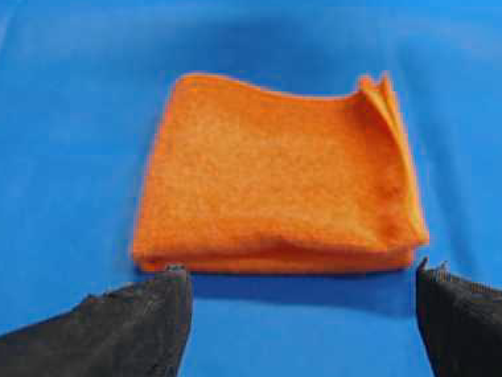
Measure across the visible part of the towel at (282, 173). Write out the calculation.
True size ≈ 14.5 cm
Edge pixels: (146, 172), (415, 175)
Apparent size = √((415 - 146)² + (175 - 172)²) = 269 px
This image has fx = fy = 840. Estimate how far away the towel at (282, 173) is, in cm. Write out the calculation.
Depth = focal length · true size / apparent size = 840 · 14.5 / 269 = 45.3 cm
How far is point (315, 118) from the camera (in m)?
0.506
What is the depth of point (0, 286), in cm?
41.5
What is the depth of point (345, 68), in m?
0.565
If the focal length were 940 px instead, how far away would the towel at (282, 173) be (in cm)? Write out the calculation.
Depth = focal length · true size / apparent size = 940 · 14.5 / 269 = 50.7 cm
